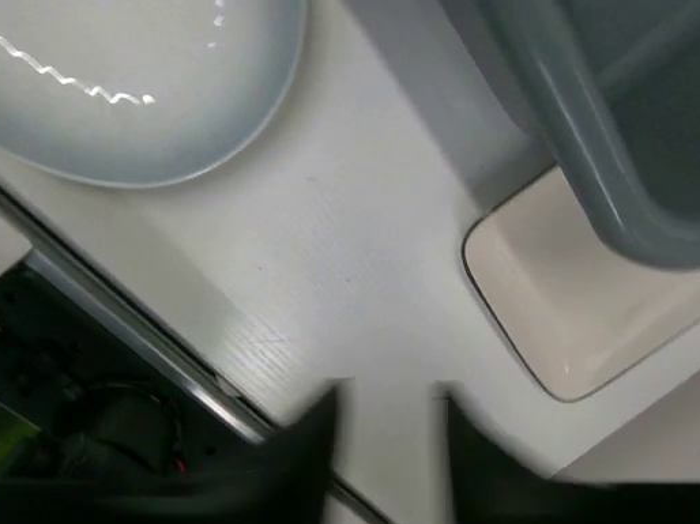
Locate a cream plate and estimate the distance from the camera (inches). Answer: (576, 300), 14 inches
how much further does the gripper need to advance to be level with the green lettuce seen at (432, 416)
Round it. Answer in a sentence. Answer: There isn't a green lettuce in this view.
